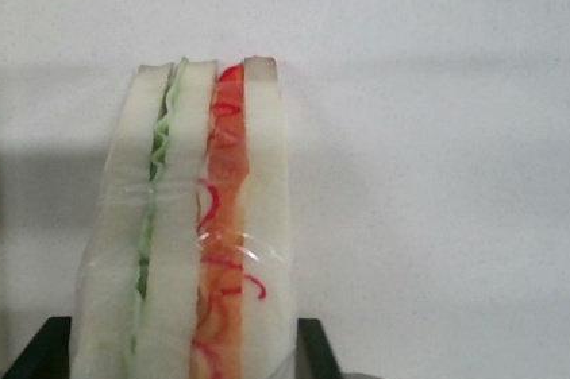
Prompt: How much must you move, and which ways, to put your fingers on the sandwich? Use centimetres. Leave out the unit. Use signs: + is left and down and forward.
Response: [-0.3, -3.4, -3.2]

